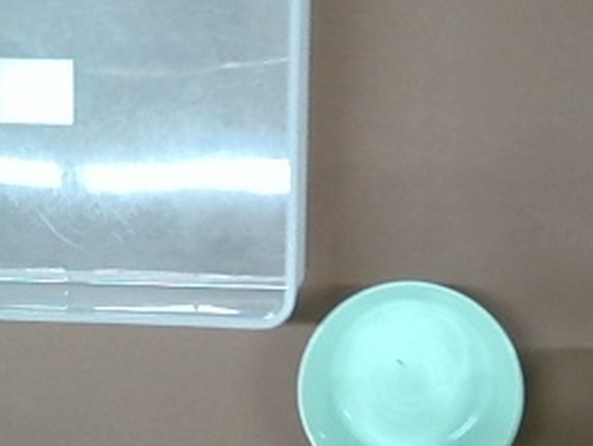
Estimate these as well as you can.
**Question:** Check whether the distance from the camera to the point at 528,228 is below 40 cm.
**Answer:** No.

